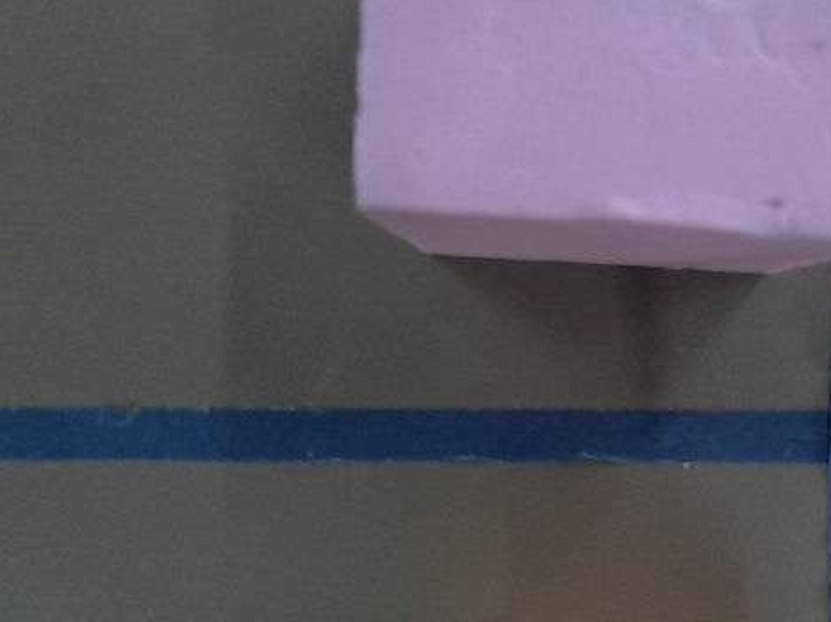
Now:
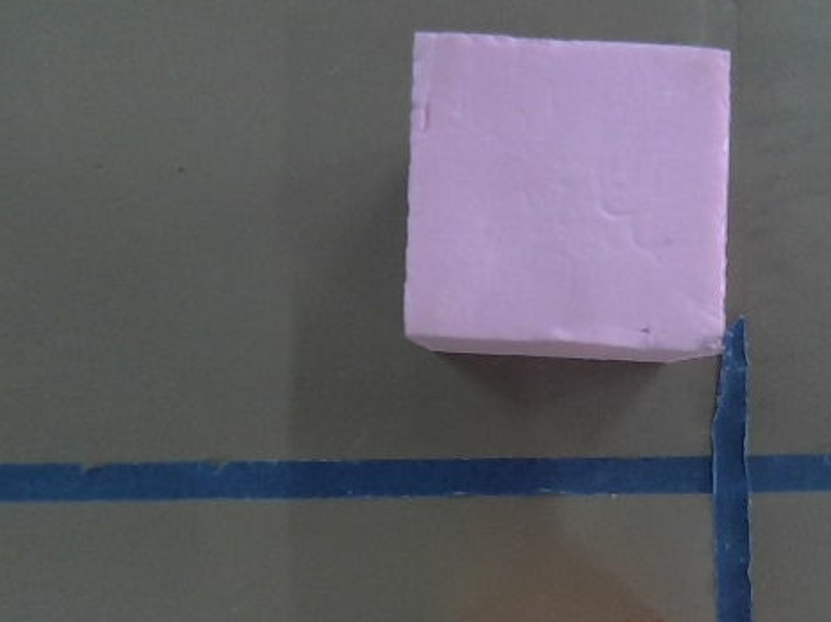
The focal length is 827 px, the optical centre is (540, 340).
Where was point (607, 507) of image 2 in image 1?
[676, 480]
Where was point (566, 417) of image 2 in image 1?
[619, 353]
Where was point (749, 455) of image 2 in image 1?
out of view
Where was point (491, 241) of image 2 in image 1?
[505, 42]
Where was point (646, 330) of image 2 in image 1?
[776, 203]
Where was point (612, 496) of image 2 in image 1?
[684, 465]
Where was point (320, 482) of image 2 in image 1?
[269, 439]
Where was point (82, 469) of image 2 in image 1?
out of view
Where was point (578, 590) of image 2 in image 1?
[633, 597]
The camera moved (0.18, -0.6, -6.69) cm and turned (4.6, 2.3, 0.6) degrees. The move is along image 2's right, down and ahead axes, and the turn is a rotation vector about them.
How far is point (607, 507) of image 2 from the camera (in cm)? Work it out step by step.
In image 1: (676, 480)
Lens distortion: small
Corrected for the turn = (676, 480) rotated by (-4.6, -2.3, -0.6) degrees = (646, 547)
Disparity in y = 547 − 507 = 40 px
Pixels from centre = 547 − 340 = 207 px
Depth = (focal length × move down − pixels from centre × move ahead) ÷ disparity = (827 × (-0.6) − 207 × (-6.69)) ÷ 40 = (-496.2 − (-1384.83)) ÷ 40 = 888.63 ÷ 40 = 22.2 cm
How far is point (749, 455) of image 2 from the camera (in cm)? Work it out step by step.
In image 1: out of view, so can't triangulate
Depth ≈ 22.0 cm
